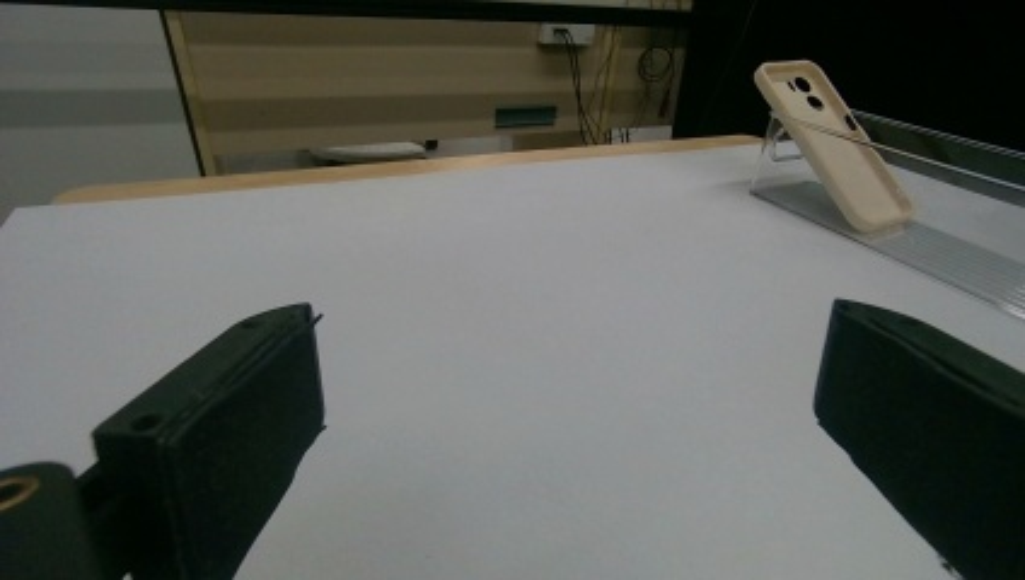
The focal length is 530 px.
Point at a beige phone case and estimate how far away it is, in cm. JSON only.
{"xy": [796, 88], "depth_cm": 48.2}
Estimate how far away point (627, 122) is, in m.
1.791
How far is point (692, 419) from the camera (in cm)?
22.9
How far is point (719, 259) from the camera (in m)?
0.363
